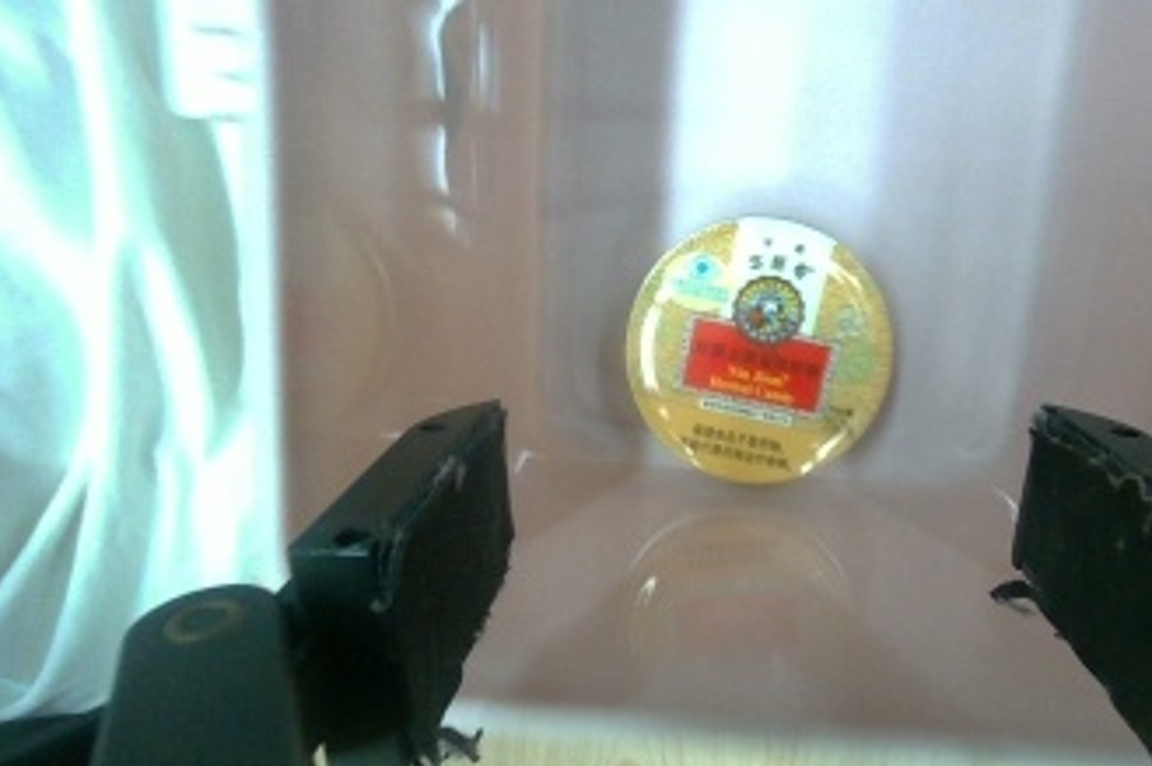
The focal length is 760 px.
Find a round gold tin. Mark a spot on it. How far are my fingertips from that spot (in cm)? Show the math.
Where the fingertips would meet: pixel (748, 463), depth ≈ 11.2 cm
Round gold tin: pixel (761, 348), depth ≈ 20.3 cm
Ahead = object depth - fingertip depth = 20.3 - 11.2 = 9.1 cm
Right of the fingertips ≈ 1.1 cm
Down from the fingertips ≈ -2.5 cm
Total distance = √(ahead² + right² + down²) = √(9.1² + 1.1² + (-2.5)²) = 9.5 cm
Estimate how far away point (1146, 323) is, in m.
0.218
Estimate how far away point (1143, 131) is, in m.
0.208
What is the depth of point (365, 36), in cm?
21.1
